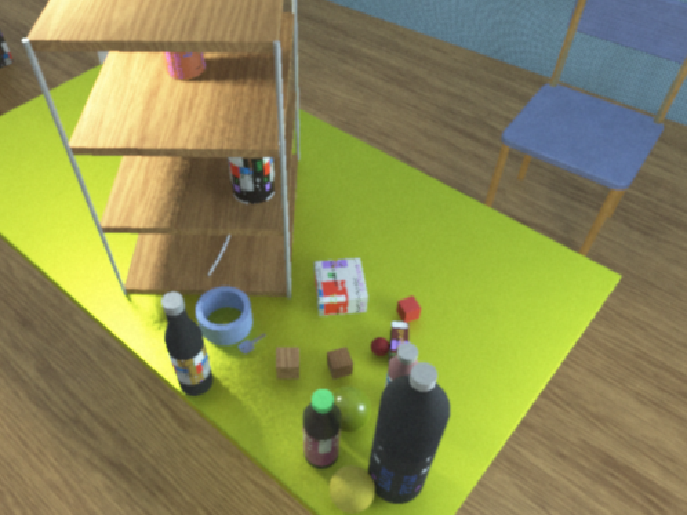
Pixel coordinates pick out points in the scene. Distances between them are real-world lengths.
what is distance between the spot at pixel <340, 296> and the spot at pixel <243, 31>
502 mm
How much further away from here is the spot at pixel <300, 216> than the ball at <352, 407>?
369 mm
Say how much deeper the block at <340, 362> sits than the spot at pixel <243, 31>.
248 mm
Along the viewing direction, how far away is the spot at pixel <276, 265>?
1188 mm
